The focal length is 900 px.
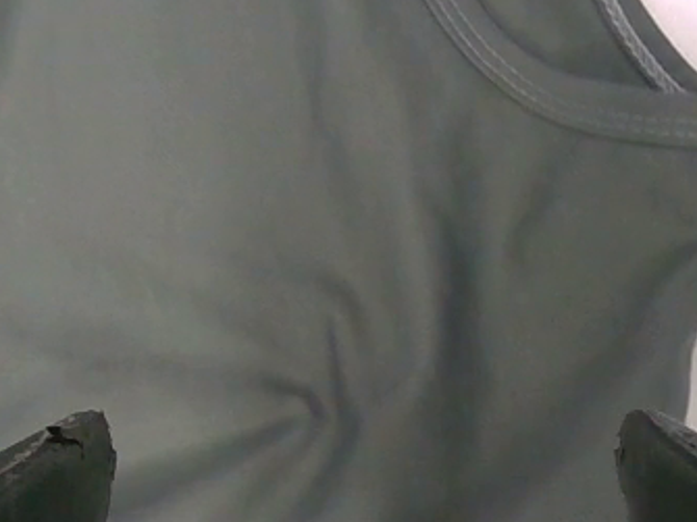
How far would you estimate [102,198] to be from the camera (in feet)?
0.892

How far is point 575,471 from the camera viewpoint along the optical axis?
8.86 inches

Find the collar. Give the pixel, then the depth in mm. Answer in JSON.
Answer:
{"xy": [508, 53], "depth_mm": 244}

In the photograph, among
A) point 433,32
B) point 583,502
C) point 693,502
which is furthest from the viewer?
point 433,32

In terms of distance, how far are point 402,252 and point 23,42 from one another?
0.139m

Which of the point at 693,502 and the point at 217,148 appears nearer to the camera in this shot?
the point at 693,502

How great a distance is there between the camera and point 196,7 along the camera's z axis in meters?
0.271

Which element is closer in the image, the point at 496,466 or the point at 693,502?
the point at 693,502

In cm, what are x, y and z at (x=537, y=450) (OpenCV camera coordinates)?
(4.9, 4.9, 22.8)

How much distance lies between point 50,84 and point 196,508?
0.448 ft

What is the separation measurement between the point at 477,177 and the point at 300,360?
0.069m

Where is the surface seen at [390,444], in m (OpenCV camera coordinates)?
(0.011, 0.049, 0.239)

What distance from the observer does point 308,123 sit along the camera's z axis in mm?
257

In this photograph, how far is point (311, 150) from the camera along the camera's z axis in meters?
0.255

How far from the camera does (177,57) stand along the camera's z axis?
271 mm

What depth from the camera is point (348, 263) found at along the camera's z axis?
0.248 m

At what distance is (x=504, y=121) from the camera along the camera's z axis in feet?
0.792
